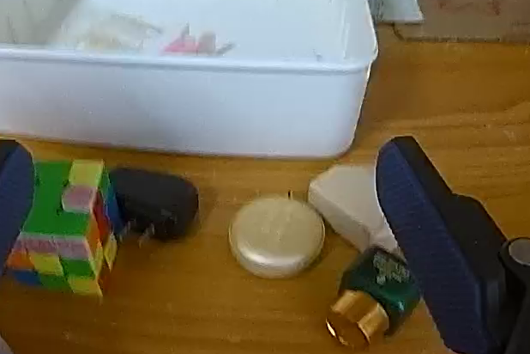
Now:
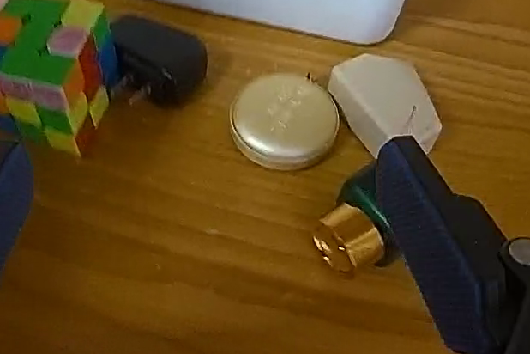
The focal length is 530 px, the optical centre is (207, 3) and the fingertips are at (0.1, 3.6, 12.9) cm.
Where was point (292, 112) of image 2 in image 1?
[283, 227]
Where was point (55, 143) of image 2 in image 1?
[78, 289]
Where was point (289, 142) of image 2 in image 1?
[285, 252]
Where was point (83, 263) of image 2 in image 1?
out of view
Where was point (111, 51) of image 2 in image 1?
[113, 201]
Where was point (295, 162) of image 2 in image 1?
[294, 268]
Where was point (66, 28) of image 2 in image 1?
[75, 187]
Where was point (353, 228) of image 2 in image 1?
[360, 309]
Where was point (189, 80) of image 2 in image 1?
[186, 216]
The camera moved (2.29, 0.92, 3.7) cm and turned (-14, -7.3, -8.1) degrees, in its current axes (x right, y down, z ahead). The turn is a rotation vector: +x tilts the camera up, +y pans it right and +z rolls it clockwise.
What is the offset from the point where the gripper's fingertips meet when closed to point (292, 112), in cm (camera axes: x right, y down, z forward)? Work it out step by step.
Match in image 1: (283, 227)
Lens distortion: large, but it mostly cancels out here
Corrected for the turn = (283, 227) rotated by (14, 7.3, 8.1) degrees = (323, 102)
Shift in x = 323 - 292 = 31 px
Pixels from centre = 323 - 207 = 116 px
Depth = (focal length * move right - pixels from centre * move ahead) / shift = (530 * 2.29 - 116 * 3.7) / 31 = (1213.7 - 429.2) / 31 = 784.5 / 31 = 25.3 cm
Right of the camera = (x - centre x) * depth / focal length = (292 - 207) * 25.3 / 530 = 4.1 cm
Down from the camera = (y - centre y) * depth / focal length = (112 - 3) * 25.3 / 530 = 5.2 cm
Offset = (right, down, depth) - fingertips = (4.1, 5.2, 25.3) - (0.1, 3.6, 12.9) = (4.0, 1.6, 12.4) cm
Between the fingers? no
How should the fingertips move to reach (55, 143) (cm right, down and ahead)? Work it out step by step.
Match in image 1: (78, 289)
Lens distortion: too large to triangulate
Depth by eye: about 24.9 cm
Right of the camera: about -7.5 cm
Down from the camera: about 7.0 cm
Offset = (right, down, depth) - fingertips = (-7.5, 7.0, 24.9) - (0.1, 3.6, 12.9) = (-7.6, 3.4, 12.0) cm
Between the fingers? no
